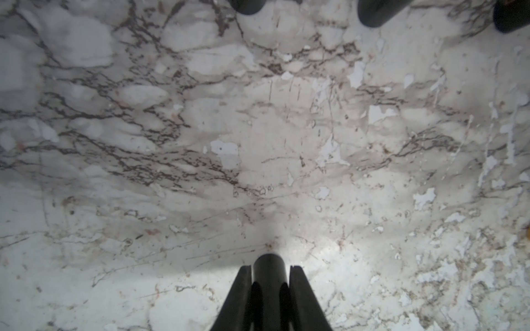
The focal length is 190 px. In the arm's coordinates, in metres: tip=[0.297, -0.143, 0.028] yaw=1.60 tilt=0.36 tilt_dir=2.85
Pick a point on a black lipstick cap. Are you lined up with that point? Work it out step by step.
Black lipstick cap: at (269, 283)
Where the gripper would land: (267, 273)
Gap right in the image ~ 0.000 m
Gap up in the image ~ 0.001 m
Image right, in the arm's axes = (cos(yaw), sin(yaw)) = (cos(1.60), sin(1.60)) = (-0.029, 1.000)
Image up, in the arm's axes = (-sin(yaw), cos(yaw)) = (-1.000, -0.029)
Move = gap right * image right + gap up * image up = 0.000 * (-0.029, 1.000) + 0.001 * (-1.000, -0.029) = (-0.001, 0.000) m
New position = tip + move = (0.297, -0.143) + (-0.001, 0.000) = (0.296, -0.143) m
Distance to move = sqrt((-0.001)**2 + 0.000**2) = 0.001 m
Lined up (within 0.02 m)? 0.001 < 0.02, so yes
